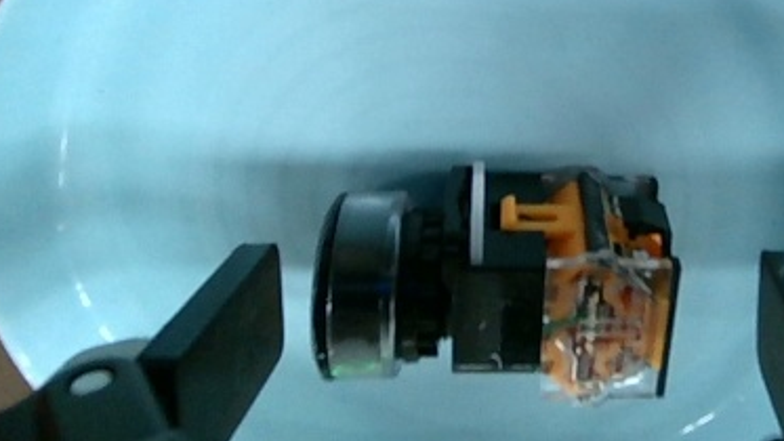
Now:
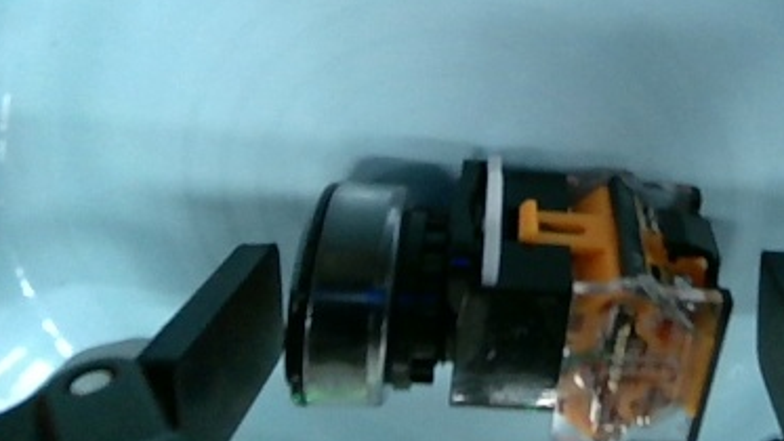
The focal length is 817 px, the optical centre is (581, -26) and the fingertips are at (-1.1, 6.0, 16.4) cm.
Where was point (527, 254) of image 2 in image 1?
[507, 239]
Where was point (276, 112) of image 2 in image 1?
[292, 134]
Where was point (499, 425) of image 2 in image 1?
[496, 388]
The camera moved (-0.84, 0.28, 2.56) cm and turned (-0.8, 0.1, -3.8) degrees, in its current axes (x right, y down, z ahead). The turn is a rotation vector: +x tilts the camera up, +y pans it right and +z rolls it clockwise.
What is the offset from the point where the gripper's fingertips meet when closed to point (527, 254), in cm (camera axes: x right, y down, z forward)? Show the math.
Match in image 1: (507, 239)
Lens distortion: small
With the camera's turn undone = (507, 239) rotated by (0.8, -0.1, 3.8) degrees = (489, 221)
Shift in x = 489 - 527 = -38 px
Pixels from centre = 489 - 581 = -92 px
Depth = (focal length · move right - pixels from centre · move ahead) / shift = (817 · (-0.84) - (-92) · 2.56) / (-38) = (-686.28 - (-235.52)) / (-38) = -450.76 / (-38) = 11.9 cm
Right of the camera = (x - centre x) · depth / focal length = (527 - 581) · 11.9 / 817 = -0.8 cm
Down from the camera = (y - centre y) · depth / focal length = (254 - (-26)) · 11.9 / 817 = 4.1 cm
From the fingertips = (right, down, depth) - fingertips = (-0.8, 4.1, 11.9) - (-1.1, 6.0, 16.4) = (0.3, -1.9, -4.5) cm
Would the fingertips close on that exact spot? no
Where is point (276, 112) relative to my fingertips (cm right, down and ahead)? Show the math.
Match in image 1: (292, 134)
Lens distortion: small
With the camera's turn undone = (292, 134) rotated by (0.8, -0.1, 3.8) degrees = (282, 103)
Shift in y = 103 - 112 = -9 px, too small to triangulate
Depth by eye ≈ 14.5 cm
Right of the camera = (x - centre x) · depth / focal length = (276 - 581) · 14.5 / 817 = -5.4 cm
Down from the camera = (y - centre y) · depth / focal length = (112 - (-26)) · 14.5 / 817 = 2.4 cm
From the fingertips = (right, down, depth) - fingertips = (-5.4, 2.4, 14.5) - (-1.1, 6.0, 16.4) = (-4.3, -3.6, -1.9) cm
Would the fingertips close on that exact spot? no
